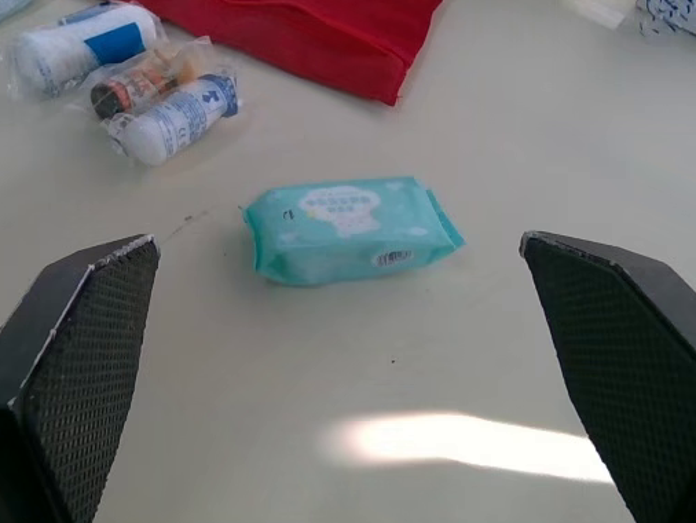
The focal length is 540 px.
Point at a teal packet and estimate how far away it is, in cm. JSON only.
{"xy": [362, 229], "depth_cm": 26.2}
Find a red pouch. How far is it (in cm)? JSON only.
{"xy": [334, 15], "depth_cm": 41.1}
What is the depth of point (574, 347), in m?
0.086
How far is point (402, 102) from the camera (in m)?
0.369
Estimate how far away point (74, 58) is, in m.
0.323
